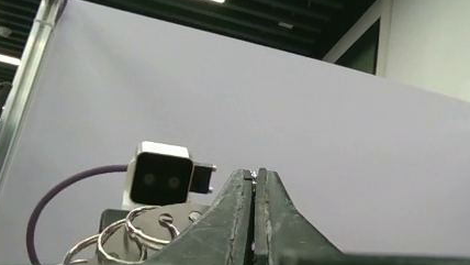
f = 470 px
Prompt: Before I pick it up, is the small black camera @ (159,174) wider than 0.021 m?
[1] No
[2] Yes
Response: [2]

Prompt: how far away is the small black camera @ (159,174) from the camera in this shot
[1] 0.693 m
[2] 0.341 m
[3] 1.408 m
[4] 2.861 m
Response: [2]

